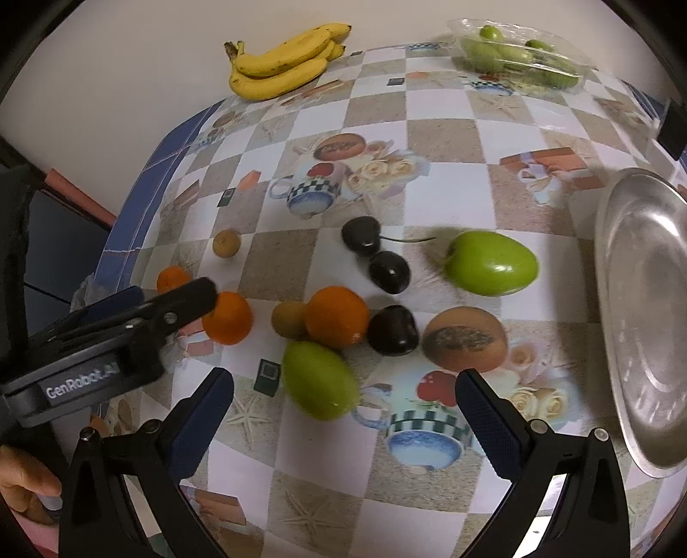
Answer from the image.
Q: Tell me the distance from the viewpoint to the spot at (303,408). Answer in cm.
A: 13.7
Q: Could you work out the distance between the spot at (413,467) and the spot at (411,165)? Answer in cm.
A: 21.7
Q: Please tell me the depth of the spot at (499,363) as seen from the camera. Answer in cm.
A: 13.1
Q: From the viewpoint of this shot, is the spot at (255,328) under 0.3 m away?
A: yes
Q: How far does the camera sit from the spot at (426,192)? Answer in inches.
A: 7.1
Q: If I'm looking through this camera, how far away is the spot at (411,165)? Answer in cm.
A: 19.1
